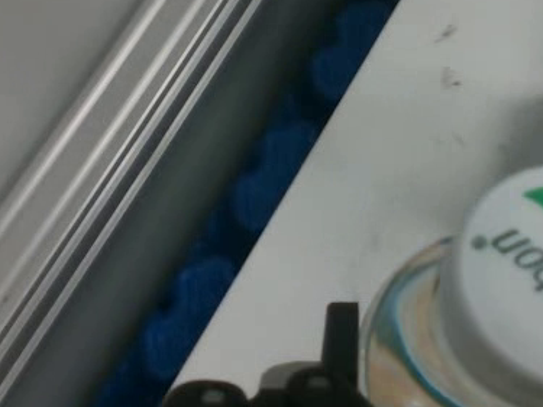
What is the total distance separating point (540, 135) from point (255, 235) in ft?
0.93

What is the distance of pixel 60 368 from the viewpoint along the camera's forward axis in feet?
2.35

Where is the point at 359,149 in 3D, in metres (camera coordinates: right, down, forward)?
(0.057, -0.035, 0.564)

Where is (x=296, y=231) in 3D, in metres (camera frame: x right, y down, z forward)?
(0.015, 0.017, 0.551)

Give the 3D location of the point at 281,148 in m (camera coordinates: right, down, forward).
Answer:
(0.009, -0.049, 0.782)

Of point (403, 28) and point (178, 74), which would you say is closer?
point (403, 28)

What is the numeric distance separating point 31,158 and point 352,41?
313 millimetres

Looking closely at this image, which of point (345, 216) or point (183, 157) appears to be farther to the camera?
point (183, 157)

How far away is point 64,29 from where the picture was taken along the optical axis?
0.64 m

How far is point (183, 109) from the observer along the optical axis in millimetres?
688

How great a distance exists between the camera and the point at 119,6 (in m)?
0.68

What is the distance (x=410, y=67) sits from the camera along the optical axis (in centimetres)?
58.0

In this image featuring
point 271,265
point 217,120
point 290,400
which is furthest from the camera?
point 217,120

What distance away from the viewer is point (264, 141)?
0.80 meters

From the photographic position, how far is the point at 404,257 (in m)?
0.53

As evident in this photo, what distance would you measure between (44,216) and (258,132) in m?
0.30

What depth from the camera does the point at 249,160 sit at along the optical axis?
0.80m

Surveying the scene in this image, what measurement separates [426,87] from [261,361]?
20.8cm

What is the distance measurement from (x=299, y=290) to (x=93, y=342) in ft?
0.91

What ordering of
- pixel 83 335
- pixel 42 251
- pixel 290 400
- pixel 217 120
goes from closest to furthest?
pixel 290 400 → pixel 42 251 → pixel 83 335 → pixel 217 120

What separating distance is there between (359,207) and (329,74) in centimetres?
27.7

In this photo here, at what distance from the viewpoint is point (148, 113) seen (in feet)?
2.18
